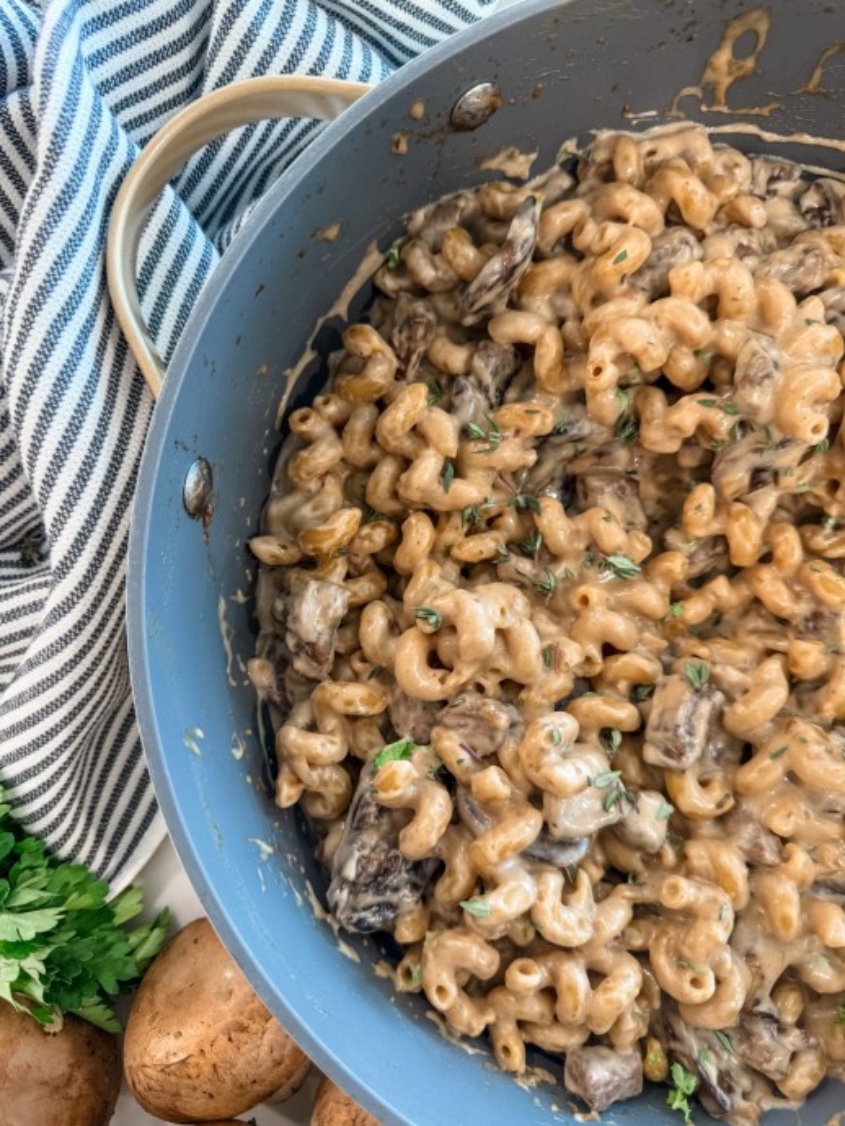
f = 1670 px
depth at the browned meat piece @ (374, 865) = 0.393 m.
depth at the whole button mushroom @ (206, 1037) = 0.461 m.
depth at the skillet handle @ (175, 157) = 0.396 m.
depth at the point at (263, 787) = 0.413 m.
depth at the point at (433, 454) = 0.400 m.
